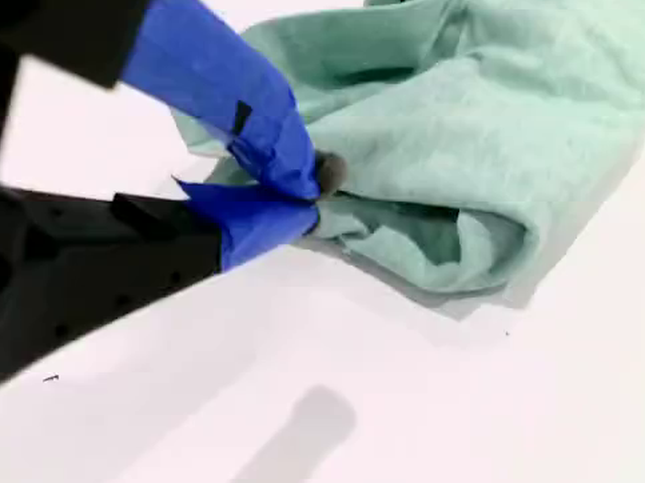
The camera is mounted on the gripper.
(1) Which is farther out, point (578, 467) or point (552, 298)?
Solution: Point (552, 298), I'd say.
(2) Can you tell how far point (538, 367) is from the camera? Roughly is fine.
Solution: 142 mm.
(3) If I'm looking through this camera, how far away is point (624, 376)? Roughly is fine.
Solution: Point (624, 376) sits about 131 mm away.
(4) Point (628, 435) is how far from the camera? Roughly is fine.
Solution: That's 123 mm.
